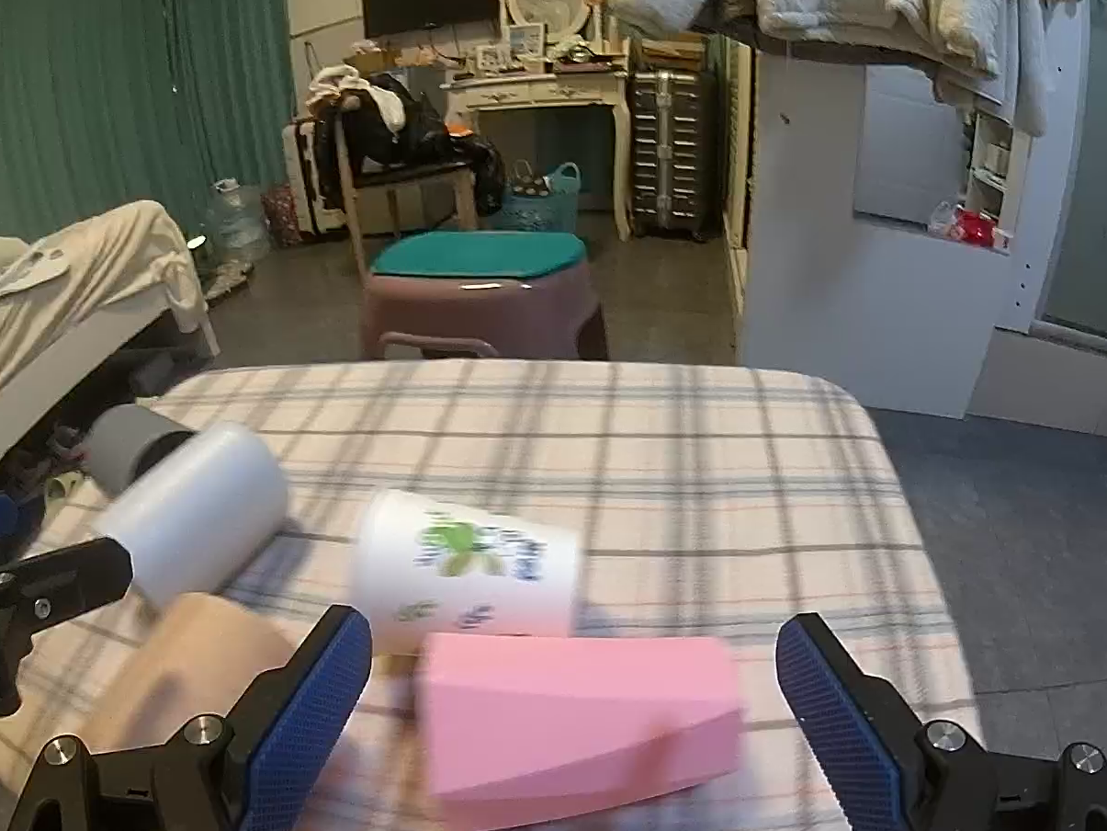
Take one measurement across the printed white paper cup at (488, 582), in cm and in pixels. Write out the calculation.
Physical size ≈ 8.1 cm
Edge pixels: (350, 567), (578, 592)
Apparent size = √((578 − 350)² + (592 − 567)²) = 229 px
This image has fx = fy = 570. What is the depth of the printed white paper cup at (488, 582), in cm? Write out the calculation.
Distance = focal length × physical size ÷ apparent size = 570 × 8.1 ÷ 229 = 20.2 cm
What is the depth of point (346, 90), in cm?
137.0
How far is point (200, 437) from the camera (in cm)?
25.2
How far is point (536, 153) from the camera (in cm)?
224.2
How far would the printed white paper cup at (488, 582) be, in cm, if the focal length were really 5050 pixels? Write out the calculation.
Distance = focal length × physical size ÷ apparent size = 5050 × 8.1 ÷ 229 = 178.6 cm
